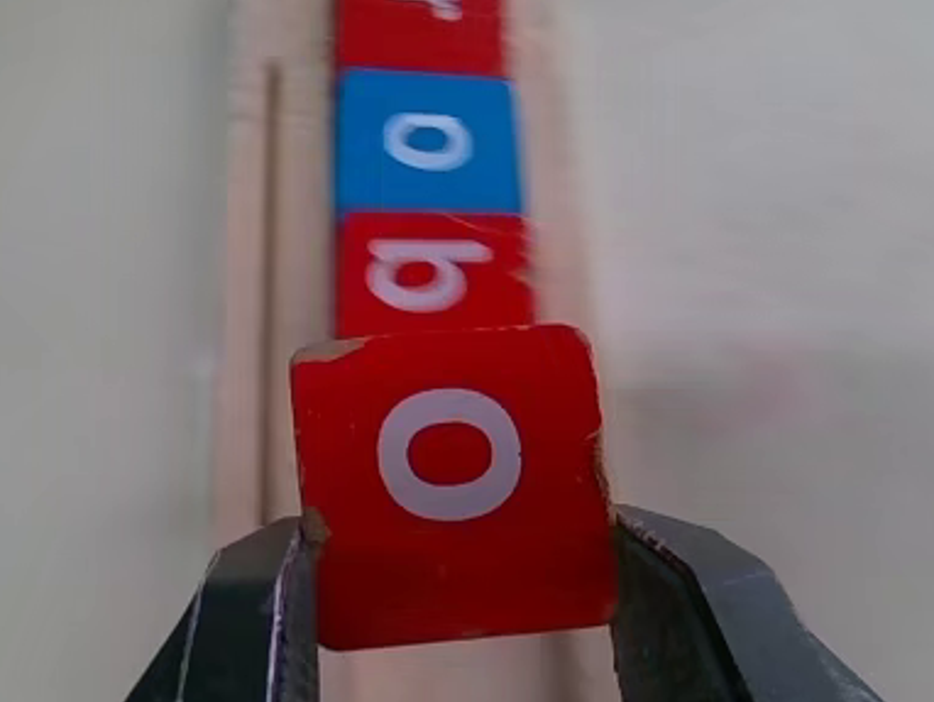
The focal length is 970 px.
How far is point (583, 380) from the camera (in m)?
0.10
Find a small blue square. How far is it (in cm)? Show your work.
Pixel: (424, 143)
Edge pixels: (339, 143), (517, 138)
Size in pixels = sqrt((517 - 339)^2 + (143 - 138)^2) = 178 px
Physical size: about 3.1 cm
Distance from the camera = focal length * physical size / size in pixels = 970 * 3.1 / 178 = 16.9 cm
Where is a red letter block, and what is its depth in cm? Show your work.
Pixel: (458, 512)
Edge pixels: (440, 334), (468, 636)
Size in pixels = sqrt((468 - 440)^2 + (636 - 334)^2) = 303 px
Physical size: about 3.2 cm
Distance from the camera = focal length * physical size / size in pixels = 970 * 3.2 / 303 = 10.2 cm
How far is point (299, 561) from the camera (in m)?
0.09
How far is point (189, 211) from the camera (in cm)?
16.7
